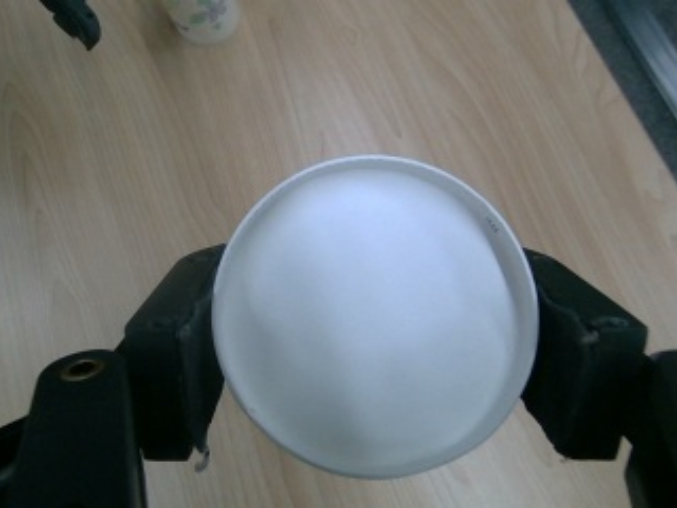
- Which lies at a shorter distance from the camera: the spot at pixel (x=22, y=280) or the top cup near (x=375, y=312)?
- the top cup near (x=375, y=312)
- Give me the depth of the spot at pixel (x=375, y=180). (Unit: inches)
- 3.2 inches
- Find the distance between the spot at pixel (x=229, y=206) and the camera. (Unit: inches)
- 13.8 inches
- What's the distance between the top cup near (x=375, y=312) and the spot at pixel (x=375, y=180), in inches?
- 0.9 inches
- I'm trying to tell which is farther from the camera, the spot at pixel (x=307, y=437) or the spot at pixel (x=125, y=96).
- the spot at pixel (x=125, y=96)
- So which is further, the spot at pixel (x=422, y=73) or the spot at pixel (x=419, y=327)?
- the spot at pixel (x=422, y=73)
